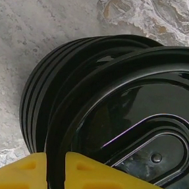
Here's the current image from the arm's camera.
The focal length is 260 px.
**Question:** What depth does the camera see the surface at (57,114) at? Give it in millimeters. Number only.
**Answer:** 86

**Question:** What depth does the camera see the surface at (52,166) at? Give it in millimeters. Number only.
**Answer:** 89

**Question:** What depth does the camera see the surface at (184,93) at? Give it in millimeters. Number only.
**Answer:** 102

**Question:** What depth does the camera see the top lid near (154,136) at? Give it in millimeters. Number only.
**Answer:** 108

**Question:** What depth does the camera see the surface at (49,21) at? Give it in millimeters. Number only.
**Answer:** 162

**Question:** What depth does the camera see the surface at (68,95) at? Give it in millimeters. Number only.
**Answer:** 86

